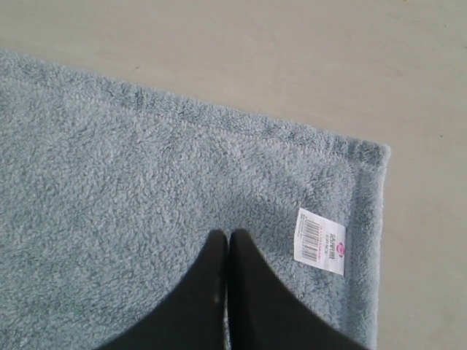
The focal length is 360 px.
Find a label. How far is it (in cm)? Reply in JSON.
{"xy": [320, 241], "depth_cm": 21.8}
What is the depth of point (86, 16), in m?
0.257
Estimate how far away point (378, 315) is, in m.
0.219
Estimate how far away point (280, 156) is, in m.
0.240
